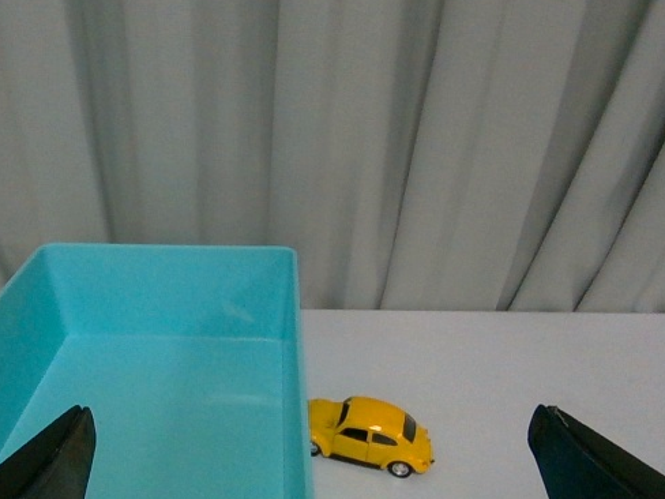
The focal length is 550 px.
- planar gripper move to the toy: 3.0 inches to the right; 8.6 inches down.
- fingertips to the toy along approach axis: 8.5 inches.
